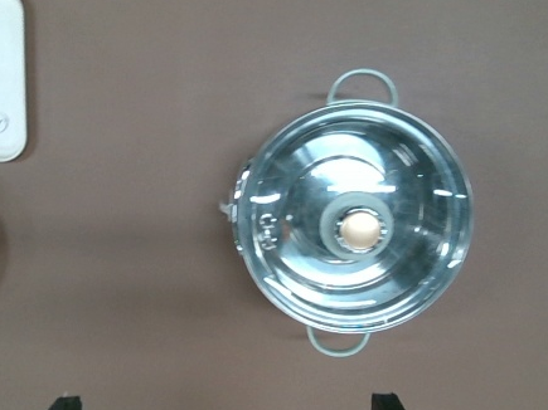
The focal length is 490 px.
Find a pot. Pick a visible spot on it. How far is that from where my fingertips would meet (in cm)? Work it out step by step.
Where the fingertips would meet: at (227, 403), depth ≈ 16.4 cm
Pot: at (355, 228), depth ≈ 45.5 cm
Ahead = object depth − fingertip depth = 45.5 − 16.4 = 29.1 cm
Right of the fingertips ≈ 10.0 cm
Down from the fingertips ≈ -5.8 cm
Distance = √(ahead² + right² + down²) = √(29.1² + 10.0² + (-5.8)²) = 31.3 cm
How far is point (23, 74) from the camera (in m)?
0.62
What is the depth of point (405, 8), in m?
0.59
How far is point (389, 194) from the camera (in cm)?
58.4
